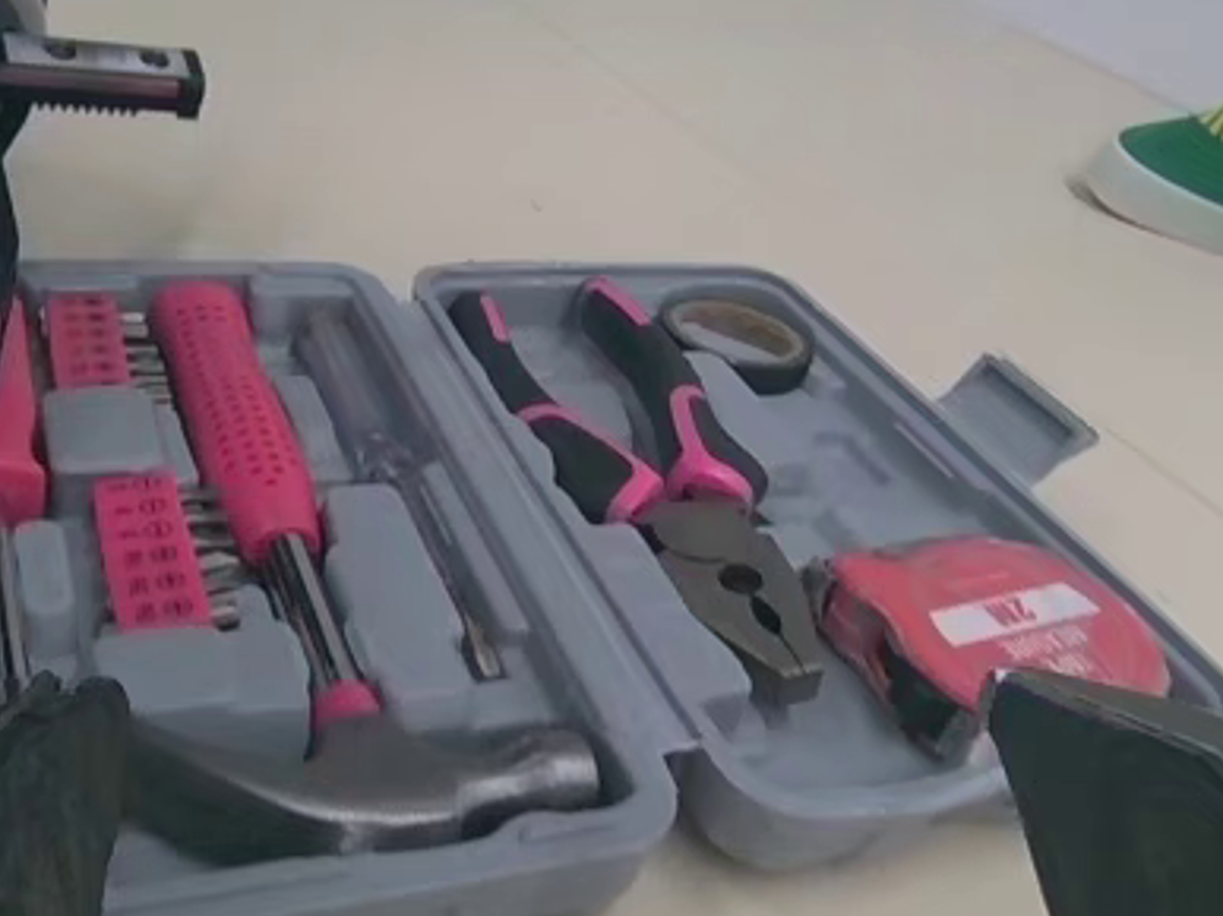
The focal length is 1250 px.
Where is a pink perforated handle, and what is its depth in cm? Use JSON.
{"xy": [238, 421], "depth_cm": 26.1}
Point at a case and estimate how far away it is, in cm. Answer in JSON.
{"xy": [791, 784], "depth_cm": 21.9}
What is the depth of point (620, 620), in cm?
23.5
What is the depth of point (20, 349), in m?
0.267
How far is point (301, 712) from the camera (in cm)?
20.5
